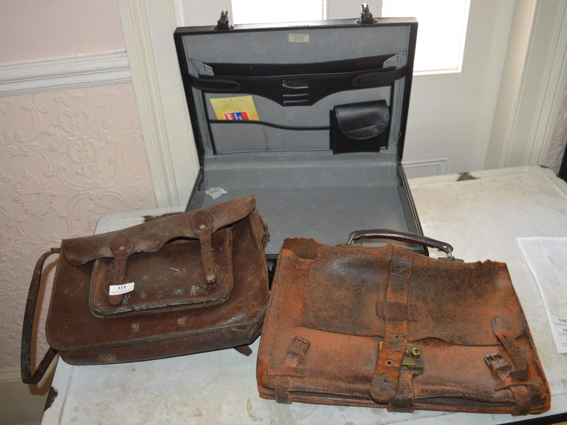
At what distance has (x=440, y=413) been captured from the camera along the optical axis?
76 cm

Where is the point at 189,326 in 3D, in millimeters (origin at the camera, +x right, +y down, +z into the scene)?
(-174, 213, 794)

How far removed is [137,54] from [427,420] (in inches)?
42.5

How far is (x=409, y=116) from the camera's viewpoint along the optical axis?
4.66 ft

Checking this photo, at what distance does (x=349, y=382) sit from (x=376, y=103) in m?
0.74

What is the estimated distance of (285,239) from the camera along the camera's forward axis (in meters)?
0.92

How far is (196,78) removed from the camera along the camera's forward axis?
3.64 feet

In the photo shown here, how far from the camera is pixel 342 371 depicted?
74cm

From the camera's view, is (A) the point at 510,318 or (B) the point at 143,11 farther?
(B) the point at 143,11

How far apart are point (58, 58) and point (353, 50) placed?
768 mm

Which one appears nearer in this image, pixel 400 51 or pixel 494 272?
pixel 494 272

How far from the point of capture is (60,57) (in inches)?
44.2

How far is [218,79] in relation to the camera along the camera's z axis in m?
1.11

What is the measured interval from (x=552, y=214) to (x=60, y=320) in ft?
4.06

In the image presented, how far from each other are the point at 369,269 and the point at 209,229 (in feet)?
1.10

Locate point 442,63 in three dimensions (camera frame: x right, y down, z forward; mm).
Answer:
(513, -479, 1367)

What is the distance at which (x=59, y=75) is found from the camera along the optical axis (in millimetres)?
1129

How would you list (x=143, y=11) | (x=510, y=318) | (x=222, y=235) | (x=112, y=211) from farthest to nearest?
(x=112, y=211)
(x=143, y=11)
(x=222, y=235)
(x=510, y=318)

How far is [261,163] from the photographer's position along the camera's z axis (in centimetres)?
126

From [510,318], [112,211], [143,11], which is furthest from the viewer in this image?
[112,211]

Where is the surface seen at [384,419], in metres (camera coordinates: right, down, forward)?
(0.18, 0.37, 0.76)

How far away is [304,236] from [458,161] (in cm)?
77

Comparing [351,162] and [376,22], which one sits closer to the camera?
[376,22]
